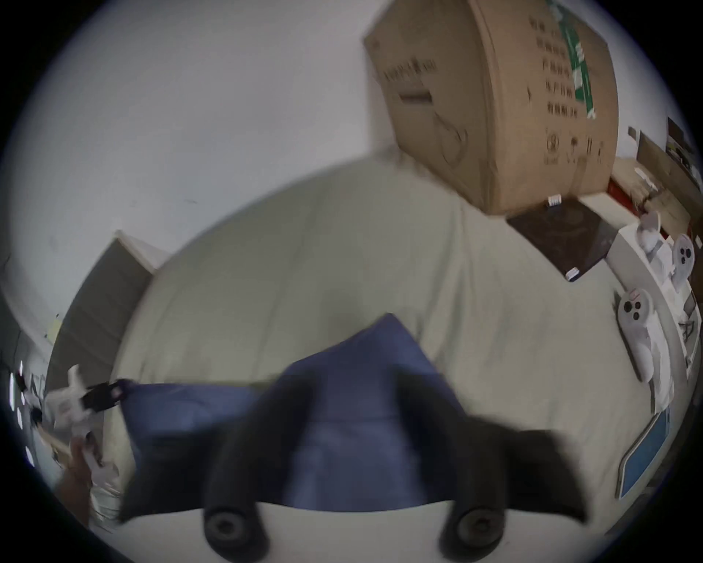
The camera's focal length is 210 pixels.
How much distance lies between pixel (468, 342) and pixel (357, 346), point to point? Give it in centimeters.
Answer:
11.9 centimeters
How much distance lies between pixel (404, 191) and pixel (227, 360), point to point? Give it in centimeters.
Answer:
46.9 centimeters
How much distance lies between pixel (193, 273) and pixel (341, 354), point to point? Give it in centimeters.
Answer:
57.8 centimeters
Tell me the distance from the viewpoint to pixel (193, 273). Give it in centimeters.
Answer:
51.2 centimeters
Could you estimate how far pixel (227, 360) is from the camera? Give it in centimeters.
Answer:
27.5 centimeters
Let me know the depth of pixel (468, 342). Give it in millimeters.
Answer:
195 millimeters
